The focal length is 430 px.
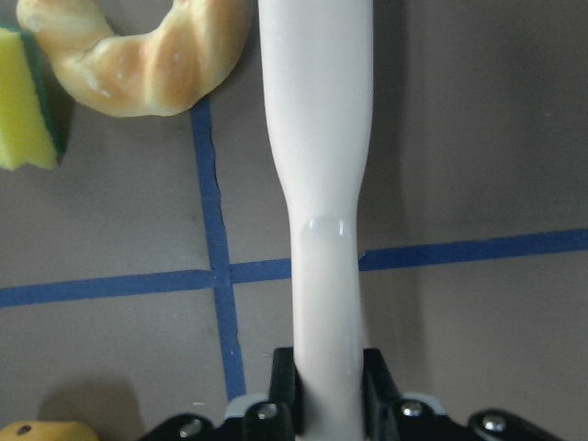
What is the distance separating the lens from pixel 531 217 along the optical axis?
0.197m

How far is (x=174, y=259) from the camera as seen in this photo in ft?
0.689

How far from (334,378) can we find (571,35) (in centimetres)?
17.9

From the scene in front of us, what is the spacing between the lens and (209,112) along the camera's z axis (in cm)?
20.2

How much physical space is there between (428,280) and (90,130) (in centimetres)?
17.9

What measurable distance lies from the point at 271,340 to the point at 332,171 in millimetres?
103

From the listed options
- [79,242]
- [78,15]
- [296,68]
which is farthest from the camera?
[79,242]

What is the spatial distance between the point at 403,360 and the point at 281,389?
0.100 metres

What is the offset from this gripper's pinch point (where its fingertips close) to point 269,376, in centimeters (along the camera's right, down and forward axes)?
(-2.5, 1.9, 5.2)

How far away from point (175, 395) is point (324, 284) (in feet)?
0.407

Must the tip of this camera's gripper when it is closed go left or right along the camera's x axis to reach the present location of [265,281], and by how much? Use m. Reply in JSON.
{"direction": "left", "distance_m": 0.027}

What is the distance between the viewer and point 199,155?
0.204 m

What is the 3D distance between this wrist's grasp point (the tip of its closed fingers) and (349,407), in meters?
0.023

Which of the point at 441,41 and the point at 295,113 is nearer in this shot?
the point at 295,113

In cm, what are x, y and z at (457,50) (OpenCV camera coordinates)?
(7.3, -7.7, 19.1)

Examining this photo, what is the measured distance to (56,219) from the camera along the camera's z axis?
212mm

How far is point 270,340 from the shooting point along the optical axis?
8.31 inches

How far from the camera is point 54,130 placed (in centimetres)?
20.7

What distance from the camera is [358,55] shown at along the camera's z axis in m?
0.148

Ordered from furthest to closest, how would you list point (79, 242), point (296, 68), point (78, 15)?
1. point (79, 242)
2. point (78, 15)
3. point (296, 68)

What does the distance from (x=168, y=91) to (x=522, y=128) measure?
6.20 inches

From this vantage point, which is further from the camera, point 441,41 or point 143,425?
point 143,425

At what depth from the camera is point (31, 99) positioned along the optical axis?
187 mm

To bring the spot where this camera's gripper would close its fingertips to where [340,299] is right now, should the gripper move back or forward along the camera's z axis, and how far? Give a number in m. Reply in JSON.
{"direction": "back", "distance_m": 0.019}

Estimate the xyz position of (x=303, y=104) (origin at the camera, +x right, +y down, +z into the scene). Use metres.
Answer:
(0.003, -0.040, 0.146)

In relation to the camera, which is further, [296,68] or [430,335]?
[430,335]

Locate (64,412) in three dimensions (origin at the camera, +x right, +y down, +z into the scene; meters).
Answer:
(-0.121, 0.100, 0.223)
